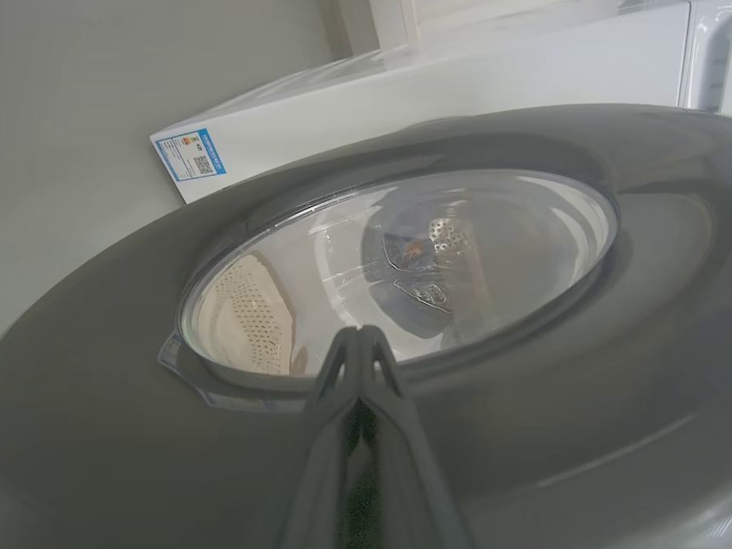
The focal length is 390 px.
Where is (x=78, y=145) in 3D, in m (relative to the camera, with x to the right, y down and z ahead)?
(-0.377, -0.170, 0.500)

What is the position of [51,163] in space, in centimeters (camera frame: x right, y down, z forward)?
(-39.1, -13.8, 47.2)

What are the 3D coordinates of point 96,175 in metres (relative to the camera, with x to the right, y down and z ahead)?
(-0.365, -0.134, 0.519)

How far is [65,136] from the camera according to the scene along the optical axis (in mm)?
487

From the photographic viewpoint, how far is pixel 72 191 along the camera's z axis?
19.40 inches

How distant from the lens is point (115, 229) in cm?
53.9

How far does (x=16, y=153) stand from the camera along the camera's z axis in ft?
1.437

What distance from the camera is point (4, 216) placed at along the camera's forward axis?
42.6cm

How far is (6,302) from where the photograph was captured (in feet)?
1.389

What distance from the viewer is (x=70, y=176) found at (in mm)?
492

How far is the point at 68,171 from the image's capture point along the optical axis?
19.23 inches

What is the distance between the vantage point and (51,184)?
471 mm
